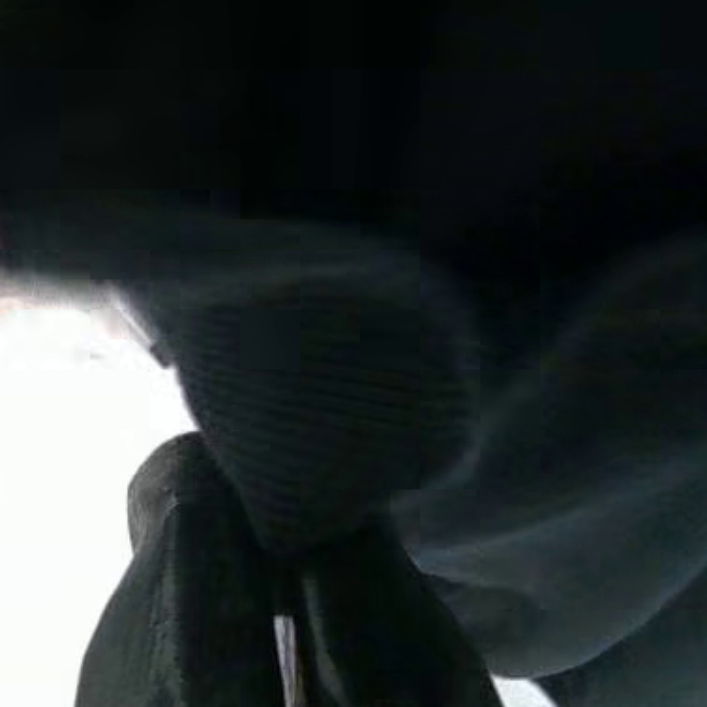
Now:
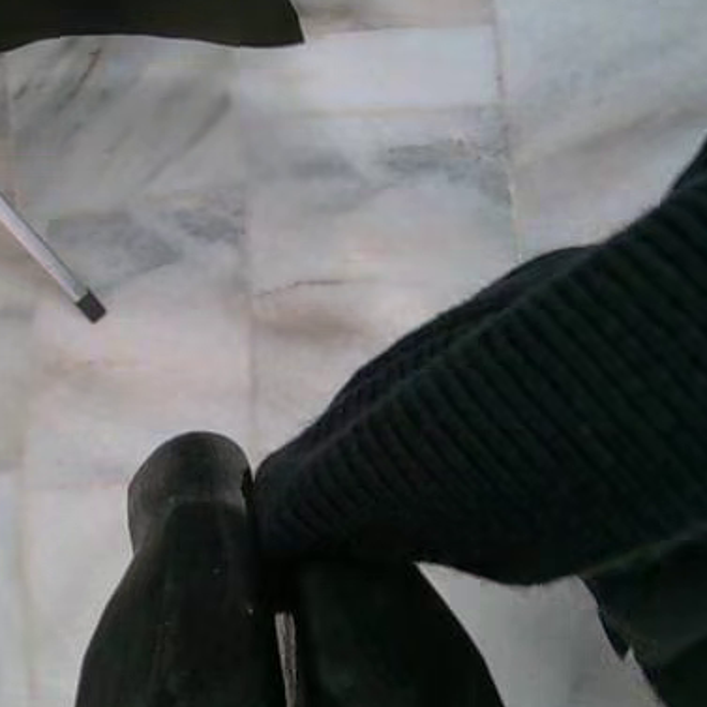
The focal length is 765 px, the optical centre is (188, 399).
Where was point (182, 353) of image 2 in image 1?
hidden
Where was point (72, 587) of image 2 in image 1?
hidden
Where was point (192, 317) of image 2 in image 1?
hidden
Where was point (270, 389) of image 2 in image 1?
hidden
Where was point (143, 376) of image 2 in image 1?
hidden
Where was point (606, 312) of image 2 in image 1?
on the gripper
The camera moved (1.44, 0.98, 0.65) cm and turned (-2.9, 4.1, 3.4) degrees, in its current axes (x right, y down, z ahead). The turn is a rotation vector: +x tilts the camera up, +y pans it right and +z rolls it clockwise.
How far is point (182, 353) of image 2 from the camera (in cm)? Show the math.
Match in image 1: hidden, so can't triangulate
Estimated depth ≈ 85.4 cm
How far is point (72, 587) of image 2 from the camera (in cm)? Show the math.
Match in image 1: hidden, so can't triangulate
Estimated depth ≈ 80.8 cm
